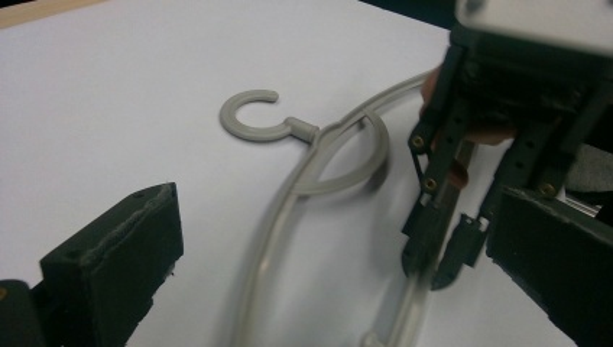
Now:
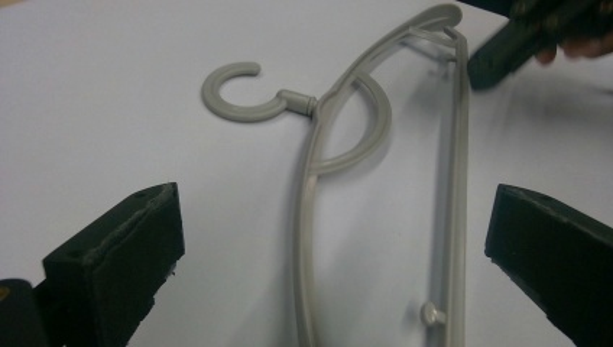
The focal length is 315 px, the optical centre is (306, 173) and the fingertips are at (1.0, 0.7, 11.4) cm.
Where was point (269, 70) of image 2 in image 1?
[286, 98]
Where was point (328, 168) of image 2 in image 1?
[309, 191]
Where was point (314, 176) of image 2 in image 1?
[294, 197]
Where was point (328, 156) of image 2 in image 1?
[316, 181]
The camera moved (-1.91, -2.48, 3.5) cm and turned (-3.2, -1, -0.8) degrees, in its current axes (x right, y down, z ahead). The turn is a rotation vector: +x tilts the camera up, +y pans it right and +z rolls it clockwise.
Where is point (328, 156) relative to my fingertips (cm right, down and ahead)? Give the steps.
Same point in image 1: (316, 181)
Lens distortion: small
With the camera's turn undone = (316, 181) rotated by (3.2, 1, 0.8) degrees = (322, 164)
Disparity in y = 164 - 156 = 8 px, too small to triangulate
Depth ~ 21.0 cm
Right of the camera = (x - centre x) * depth / focal length = (328 - 306) * 21.0 / 315 = 1.5 cm
Down from the camera = (y - centre y) * depth / focal length = (156 - 173) * 21.0 / 315 = -1.1 cm
Offset = (right, down, depth) - fingertips = (1.5, -1.1, 21.0) - (1.0, 0.7, 11.4) = (0.5, -1.8, 9.6) cm
Between the fingers? no
